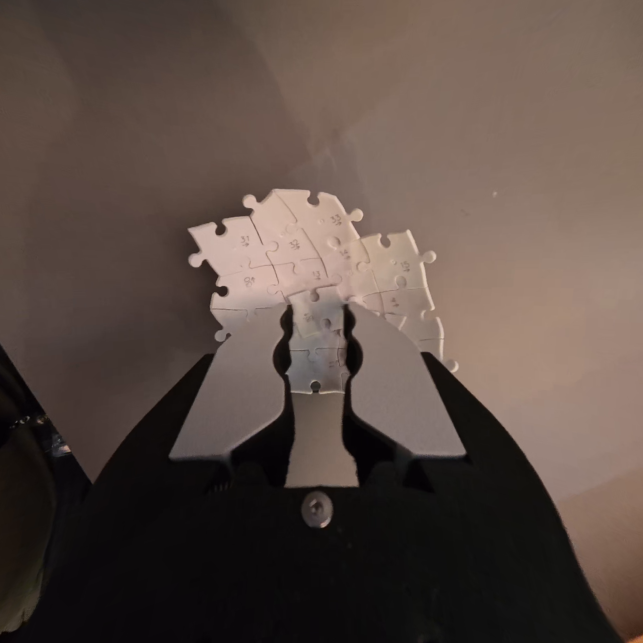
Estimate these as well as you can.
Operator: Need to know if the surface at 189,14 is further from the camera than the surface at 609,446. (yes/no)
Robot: no
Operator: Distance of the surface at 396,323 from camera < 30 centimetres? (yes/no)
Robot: yes
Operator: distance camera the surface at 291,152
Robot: 14.8 centimetres
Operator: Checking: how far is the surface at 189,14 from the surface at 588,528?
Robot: 38.2 centimetres
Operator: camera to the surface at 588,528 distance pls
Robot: 17.6 centimetres
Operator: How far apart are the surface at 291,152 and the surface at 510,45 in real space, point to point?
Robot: 13.2 centimetres
